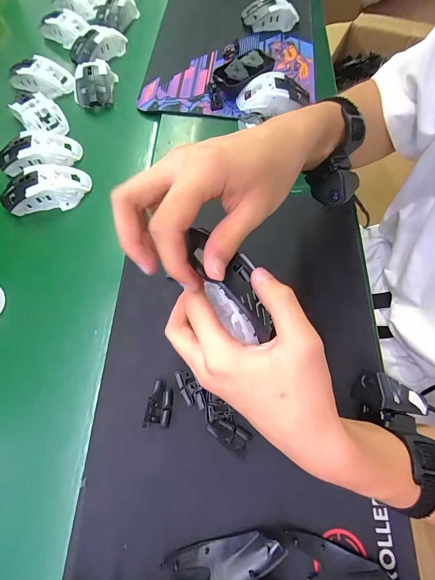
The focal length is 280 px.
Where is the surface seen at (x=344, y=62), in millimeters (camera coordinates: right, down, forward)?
(324, -580, 713)

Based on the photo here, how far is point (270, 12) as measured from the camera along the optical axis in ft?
1.76

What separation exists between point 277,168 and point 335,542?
1.045ft

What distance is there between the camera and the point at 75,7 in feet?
1.88

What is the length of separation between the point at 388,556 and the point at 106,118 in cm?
66.0

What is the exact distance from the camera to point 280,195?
201 millimetres

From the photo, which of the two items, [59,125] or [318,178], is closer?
[318,178]

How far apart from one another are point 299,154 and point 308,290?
186 millimetres

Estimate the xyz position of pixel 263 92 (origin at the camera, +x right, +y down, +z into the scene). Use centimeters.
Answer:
(7.3, -31.2, 44.2)

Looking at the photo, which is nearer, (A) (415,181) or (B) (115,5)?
(A) (415,181)

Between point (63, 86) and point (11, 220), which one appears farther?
point (63, 86)

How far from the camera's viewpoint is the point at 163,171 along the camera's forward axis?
0.18m

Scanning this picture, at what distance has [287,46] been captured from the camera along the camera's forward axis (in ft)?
1.78

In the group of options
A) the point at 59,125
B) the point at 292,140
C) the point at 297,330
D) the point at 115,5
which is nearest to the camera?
the point at 297,330

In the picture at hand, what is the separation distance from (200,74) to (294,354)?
0.53 m

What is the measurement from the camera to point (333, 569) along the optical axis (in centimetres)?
23.9

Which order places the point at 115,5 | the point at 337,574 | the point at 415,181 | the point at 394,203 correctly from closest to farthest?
the point at 337,574 < the point at 415,181 < the point at 394,203 < the point at 115,5

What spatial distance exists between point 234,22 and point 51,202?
2.608ft

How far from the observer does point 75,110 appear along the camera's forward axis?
465mm

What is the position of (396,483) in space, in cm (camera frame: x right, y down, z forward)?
(12.7, 13.8, 19.9)

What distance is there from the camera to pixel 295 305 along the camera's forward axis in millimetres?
176

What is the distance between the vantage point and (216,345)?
183 millimetres

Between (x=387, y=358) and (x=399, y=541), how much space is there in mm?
207
